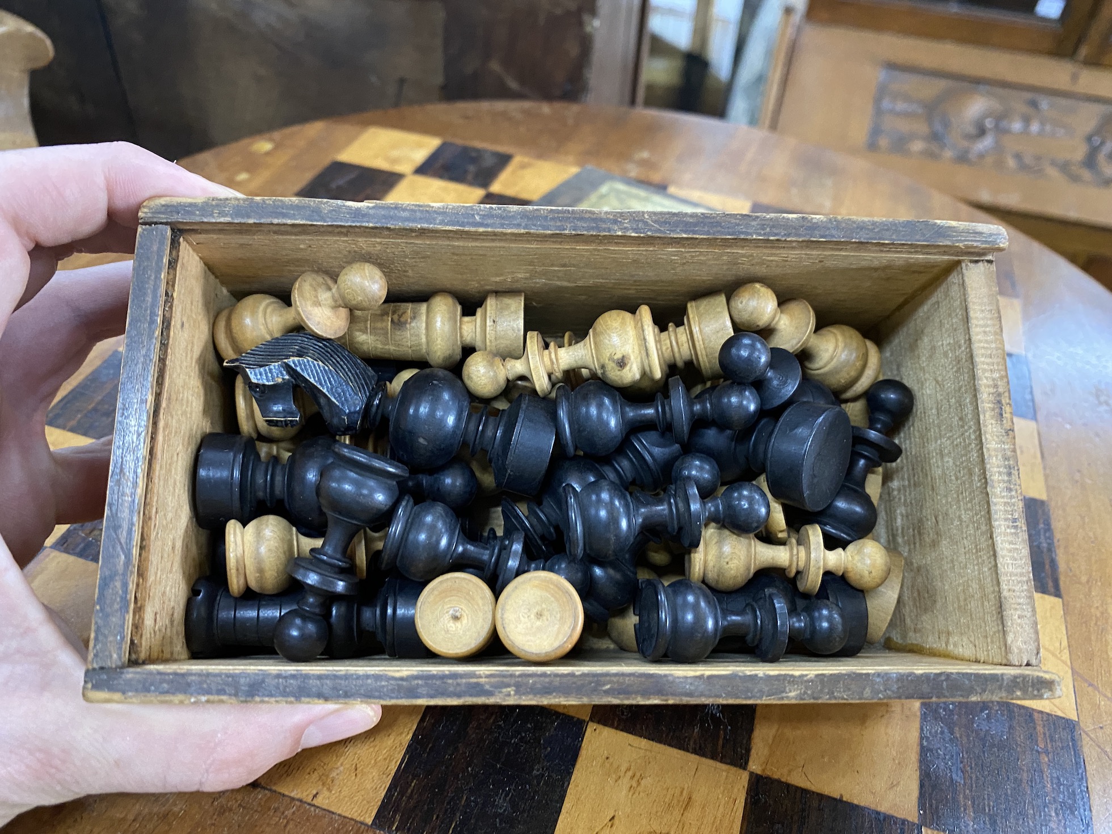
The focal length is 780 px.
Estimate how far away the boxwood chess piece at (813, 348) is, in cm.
21.2
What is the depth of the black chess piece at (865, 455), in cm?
20.6
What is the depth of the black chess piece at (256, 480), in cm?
18.5
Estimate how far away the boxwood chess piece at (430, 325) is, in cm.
20.5
